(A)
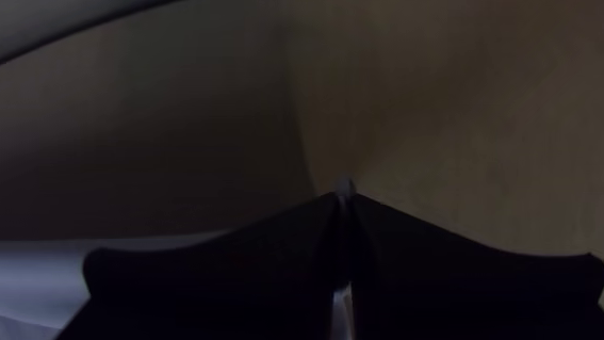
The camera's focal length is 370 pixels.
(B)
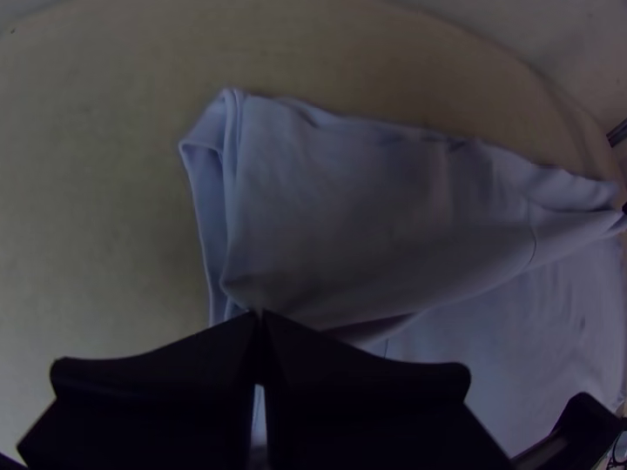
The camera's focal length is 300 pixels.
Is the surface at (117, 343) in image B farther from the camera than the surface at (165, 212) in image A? Nope.
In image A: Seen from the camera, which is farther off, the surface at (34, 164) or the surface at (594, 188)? The surface at (34, 164).
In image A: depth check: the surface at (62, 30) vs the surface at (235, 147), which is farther The surface at (62, 30).
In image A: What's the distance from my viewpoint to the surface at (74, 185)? About 20.4 cm.
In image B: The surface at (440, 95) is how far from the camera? About 24.3 cm.
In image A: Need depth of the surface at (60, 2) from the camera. About 20.0 cm.
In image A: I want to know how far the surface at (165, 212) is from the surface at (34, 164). About 11.5 cm.
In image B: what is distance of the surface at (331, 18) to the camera About 24.8 cm.
